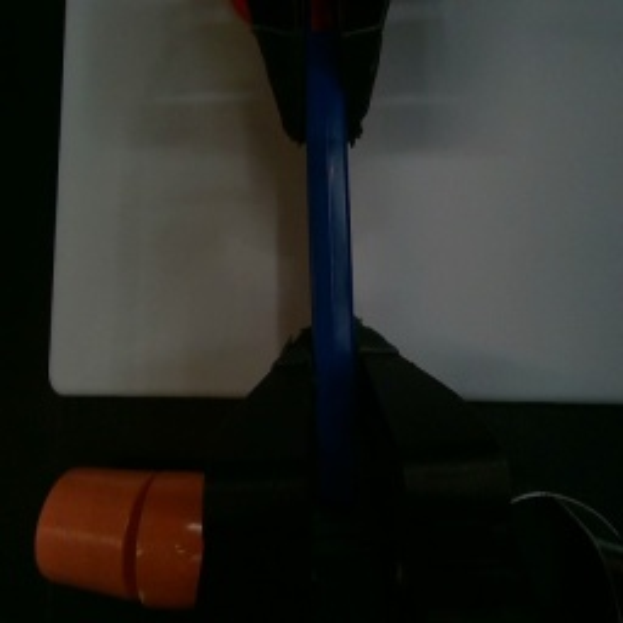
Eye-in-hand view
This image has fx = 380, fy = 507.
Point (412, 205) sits 0.16 metres from the camera.
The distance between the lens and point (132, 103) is 0.18 metres.
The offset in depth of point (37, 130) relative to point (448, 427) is 0.10 metres.
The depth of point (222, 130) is 0.17 metres.
